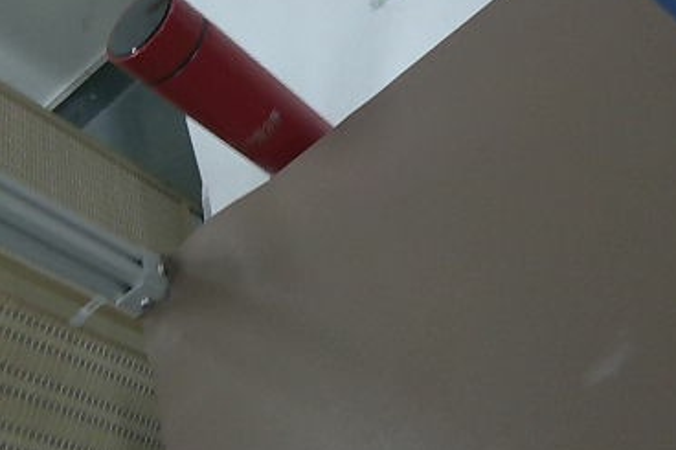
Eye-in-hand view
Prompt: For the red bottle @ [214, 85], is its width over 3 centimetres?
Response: Yes.

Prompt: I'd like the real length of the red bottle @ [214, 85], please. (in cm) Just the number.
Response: 15.6

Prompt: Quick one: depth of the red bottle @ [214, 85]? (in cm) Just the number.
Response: 55.7

